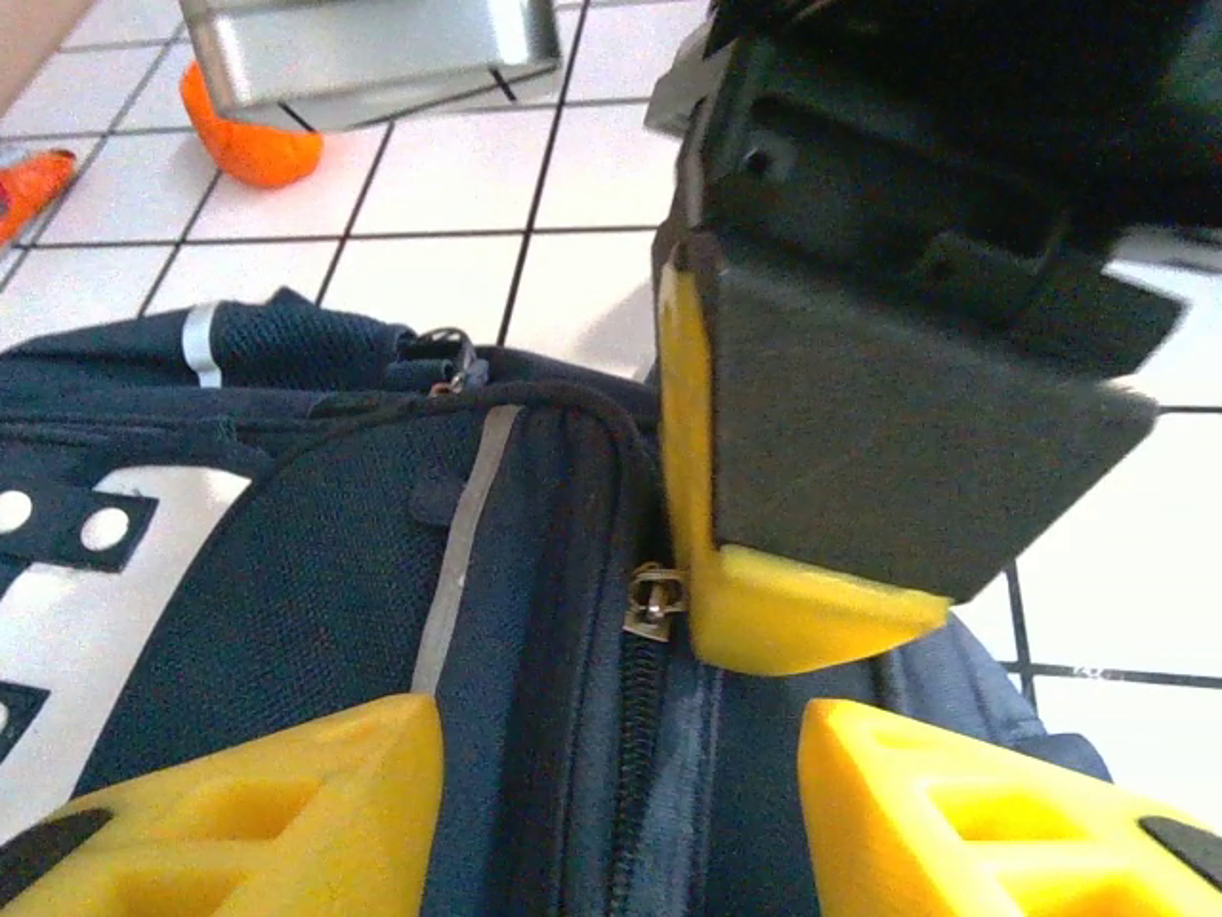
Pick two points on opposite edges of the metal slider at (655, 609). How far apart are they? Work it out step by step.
Physical size ≈ 1.3 cm
Opposite edges: (649, 639), (664, 566)
Size in pixels = √((664 - 649)² + (639 - 566)²) = 75 px
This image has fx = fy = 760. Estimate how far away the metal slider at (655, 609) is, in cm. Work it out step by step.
Depth = focal length · physical size / size in pixels = 760 · 1.3 / 75 = 13.2 cm
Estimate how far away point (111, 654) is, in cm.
20.3
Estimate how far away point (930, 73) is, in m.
0.082
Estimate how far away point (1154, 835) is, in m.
0.061
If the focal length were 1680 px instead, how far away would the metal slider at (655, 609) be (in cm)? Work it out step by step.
Depth = focal length · physical size / size in pixels = 1680 · 1.3 / 75 = 29.1 cm
